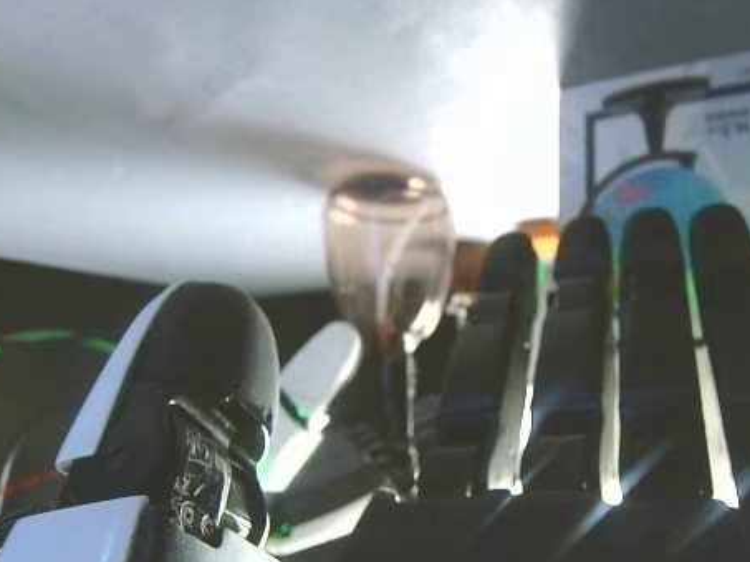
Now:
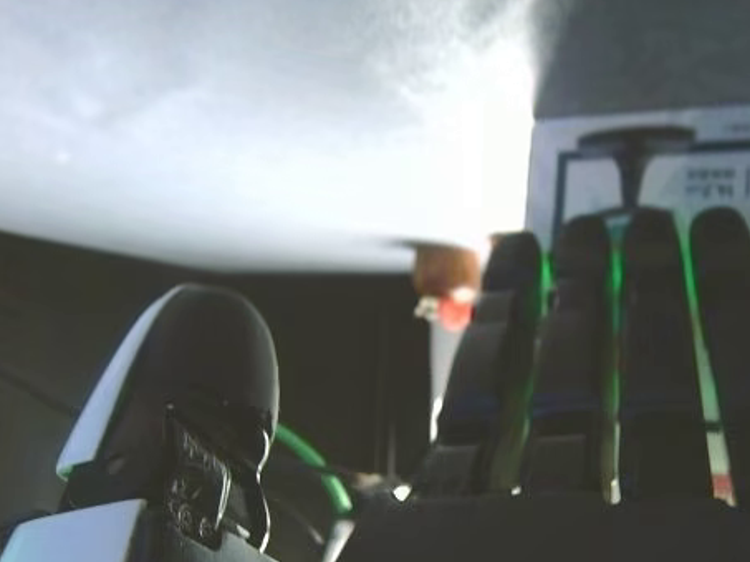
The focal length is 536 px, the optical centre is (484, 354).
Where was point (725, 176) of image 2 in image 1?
[742, 115]
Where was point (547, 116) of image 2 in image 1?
[572, 84]
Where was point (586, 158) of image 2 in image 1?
[612, 116]
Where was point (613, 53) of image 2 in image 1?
[631, 9]
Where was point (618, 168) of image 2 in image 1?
[642, 121]
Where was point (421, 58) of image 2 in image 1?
[461, 33]
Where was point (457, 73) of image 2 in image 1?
[493, 45]
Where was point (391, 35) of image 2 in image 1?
[436, 11]
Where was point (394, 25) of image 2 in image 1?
[439, 1]
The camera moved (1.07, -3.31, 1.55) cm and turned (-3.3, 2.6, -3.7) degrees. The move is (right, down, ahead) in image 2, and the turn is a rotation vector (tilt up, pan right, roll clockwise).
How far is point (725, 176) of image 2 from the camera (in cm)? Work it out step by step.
Match in image 1: (742, 115)
Lens distortion: small
Corrected for the turn = (742, 115) rotated by (3.3, -2.6, 3.7) degrees = (735, 99)
Shift in y = 99 - 176 = -77 px
Pixels from centre = 99 - 354 = -255 px
Depth = (focal length * move down - pixels from centre * move ahead) / shift = (536 * (-3.31) - (-255) * 1.55) / (-77) = (-1774.16 - (-395.25)) / (-77) = -1378.91 / (-77) = 17.9 cm
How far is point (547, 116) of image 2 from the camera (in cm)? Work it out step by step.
Match in image 1: (572, 84)
Lens distortion: small
Corrected for the turn = (572, 84) rotated by (3.3, -2.6, 3.7) degrees = (568, 52)
Shift in y = 52 - 116 = -64 px
Pixels from centre = 52 - 354 = -302 px
Depth = (focal length * move down - pixels from centre * move ahead) / shift = (536 * (-3.31) - (-302) * 1.55) / (-64) = (-1774.16 - (-468.1)) / (-64) = -1306.06 / (-64) = 20.4 cm
